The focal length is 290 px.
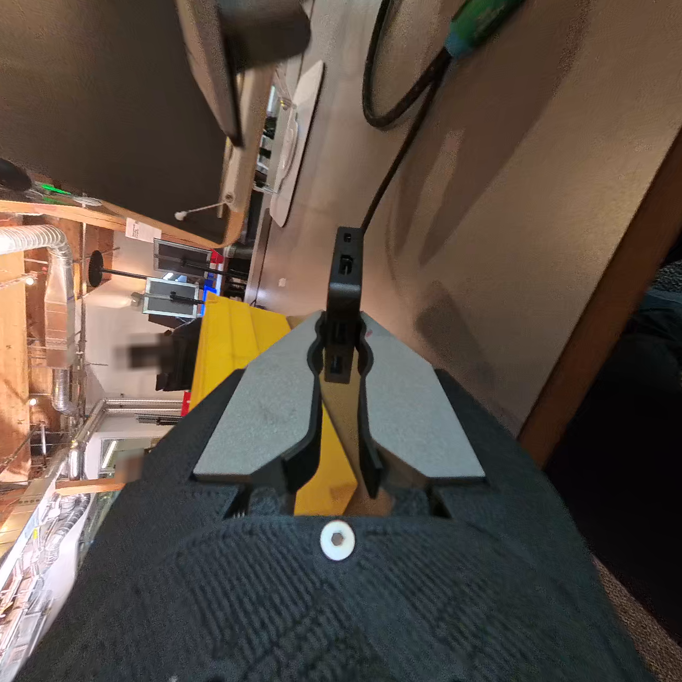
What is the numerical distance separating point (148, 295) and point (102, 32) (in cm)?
176.0

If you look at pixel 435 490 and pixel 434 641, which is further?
pixel 435 490

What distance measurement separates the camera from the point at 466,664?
1.49 inches

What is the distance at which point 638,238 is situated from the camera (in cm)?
8.8

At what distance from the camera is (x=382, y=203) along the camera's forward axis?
214 mm

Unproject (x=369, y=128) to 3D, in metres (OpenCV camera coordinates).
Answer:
(0.024, -0.183, 0.247)

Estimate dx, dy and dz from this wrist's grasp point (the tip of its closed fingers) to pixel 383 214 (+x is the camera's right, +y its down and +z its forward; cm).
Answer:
(3.2, -7.9, 5.8)

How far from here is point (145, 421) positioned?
7.080 feet

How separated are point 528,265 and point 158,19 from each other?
49.8 cm

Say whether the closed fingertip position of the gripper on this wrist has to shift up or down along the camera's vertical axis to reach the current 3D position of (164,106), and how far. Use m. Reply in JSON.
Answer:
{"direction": "up", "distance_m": 0.282}

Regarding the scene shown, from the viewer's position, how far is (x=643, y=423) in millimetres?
232

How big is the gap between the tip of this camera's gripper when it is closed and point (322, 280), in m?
0.16

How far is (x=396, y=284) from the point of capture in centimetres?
18.6

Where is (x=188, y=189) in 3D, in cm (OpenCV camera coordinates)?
(-20.9, -20.8, 39.1)

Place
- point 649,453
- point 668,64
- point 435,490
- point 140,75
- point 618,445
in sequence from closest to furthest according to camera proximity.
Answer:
point 435,490, point 668,64, point 649,453, point 618,445, point 140,75

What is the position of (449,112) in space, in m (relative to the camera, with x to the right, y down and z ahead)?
(0.061, -0.129, 0.162)

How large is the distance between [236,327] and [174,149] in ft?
0.89

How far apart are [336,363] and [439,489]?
0.08 metres

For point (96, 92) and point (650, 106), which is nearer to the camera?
point (650, 106)

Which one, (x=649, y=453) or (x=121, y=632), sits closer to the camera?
(x=121, y=632)

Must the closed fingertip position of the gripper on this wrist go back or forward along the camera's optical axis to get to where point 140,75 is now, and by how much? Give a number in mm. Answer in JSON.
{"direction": "forward", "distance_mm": 203}

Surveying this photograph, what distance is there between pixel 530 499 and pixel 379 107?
28.6 centimetres

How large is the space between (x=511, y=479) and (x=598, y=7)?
0.16 m

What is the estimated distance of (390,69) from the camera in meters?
0.23

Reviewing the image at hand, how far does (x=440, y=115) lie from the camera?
0.17 meters

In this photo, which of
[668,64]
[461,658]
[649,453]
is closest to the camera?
[461,658]

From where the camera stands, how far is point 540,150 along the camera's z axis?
0.11 meters
